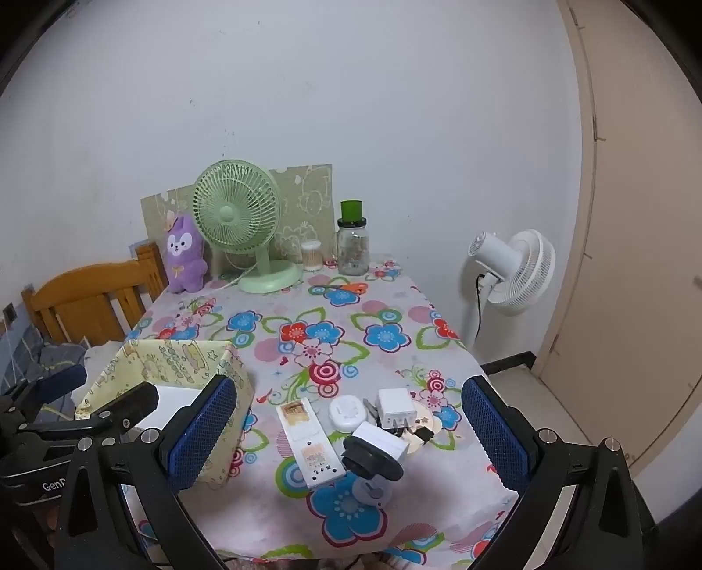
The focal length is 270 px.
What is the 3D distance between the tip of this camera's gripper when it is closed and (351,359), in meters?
0.295

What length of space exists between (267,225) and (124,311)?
68.4 centimetres

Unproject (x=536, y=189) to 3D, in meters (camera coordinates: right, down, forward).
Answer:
(0.719, -0.424, 0.783)

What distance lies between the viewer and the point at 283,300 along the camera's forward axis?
23.62 inches

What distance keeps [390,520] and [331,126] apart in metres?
0.815

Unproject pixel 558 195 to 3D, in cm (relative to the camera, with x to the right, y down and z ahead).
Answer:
(86.7, -43.4, 80.3)

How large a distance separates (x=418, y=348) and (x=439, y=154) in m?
0.604

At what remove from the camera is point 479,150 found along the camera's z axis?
27.47 inches

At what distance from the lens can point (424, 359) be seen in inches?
16.13

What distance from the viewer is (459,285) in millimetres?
934

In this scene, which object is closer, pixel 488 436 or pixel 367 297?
pixel 488 436

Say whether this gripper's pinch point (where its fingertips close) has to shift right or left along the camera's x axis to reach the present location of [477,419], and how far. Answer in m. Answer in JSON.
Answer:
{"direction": "right", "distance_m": 0.049}

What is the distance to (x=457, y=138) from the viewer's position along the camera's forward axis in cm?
67.5

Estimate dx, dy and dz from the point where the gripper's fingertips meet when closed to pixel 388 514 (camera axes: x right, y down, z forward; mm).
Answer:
(39, 178, 76)

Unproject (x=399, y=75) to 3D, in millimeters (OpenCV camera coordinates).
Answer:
(144, -641, 560)

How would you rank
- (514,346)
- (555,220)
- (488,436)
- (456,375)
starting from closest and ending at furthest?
1. (488,436)
2. (456,375)
3. (555,220)
4. (514,346)

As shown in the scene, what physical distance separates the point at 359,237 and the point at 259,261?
0.262 meters

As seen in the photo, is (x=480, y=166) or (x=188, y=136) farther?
(x=480, y=166)

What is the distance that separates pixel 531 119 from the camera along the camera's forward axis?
0.640m

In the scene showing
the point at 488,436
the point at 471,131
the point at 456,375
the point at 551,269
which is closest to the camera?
the point at 488,436

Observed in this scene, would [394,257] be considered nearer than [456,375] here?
No

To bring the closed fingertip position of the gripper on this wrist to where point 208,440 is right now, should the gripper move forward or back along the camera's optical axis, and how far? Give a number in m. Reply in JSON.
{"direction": "back", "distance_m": 0.051}

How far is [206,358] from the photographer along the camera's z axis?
1.040 ft

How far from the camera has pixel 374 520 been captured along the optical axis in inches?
7.88

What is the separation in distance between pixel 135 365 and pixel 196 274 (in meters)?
0.390

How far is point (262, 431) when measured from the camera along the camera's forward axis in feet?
0.993

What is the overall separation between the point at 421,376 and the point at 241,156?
69.1 centimetres
